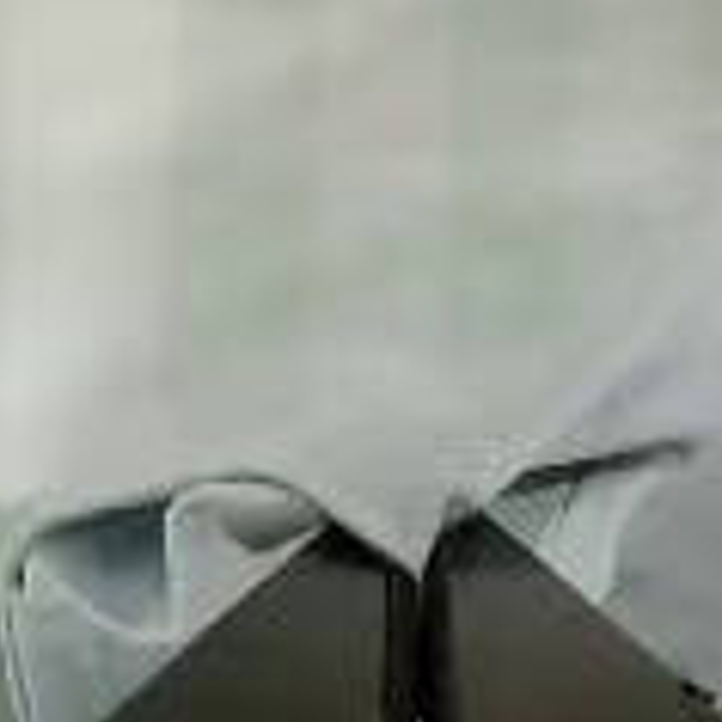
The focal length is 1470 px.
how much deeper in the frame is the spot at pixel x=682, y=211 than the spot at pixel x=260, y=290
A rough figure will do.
The spot at pixel x=682, y=211 is 6 cm farther back.

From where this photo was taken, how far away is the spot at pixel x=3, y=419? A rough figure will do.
It's roughly 34 cm from the lens.

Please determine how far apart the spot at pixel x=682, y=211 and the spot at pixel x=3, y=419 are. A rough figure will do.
About 20 cm, straight-line.

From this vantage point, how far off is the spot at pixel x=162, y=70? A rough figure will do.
Close to 36 cm.

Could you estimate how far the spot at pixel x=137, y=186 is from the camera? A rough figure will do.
It's about 36 cm away.

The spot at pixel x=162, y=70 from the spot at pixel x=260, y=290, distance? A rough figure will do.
It's about 6 cm.

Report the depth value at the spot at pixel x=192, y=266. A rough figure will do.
The spot at pixel x=192, y=266 sits about 36 cm away.

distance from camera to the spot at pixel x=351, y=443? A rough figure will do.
Its depth is about 38 cm.

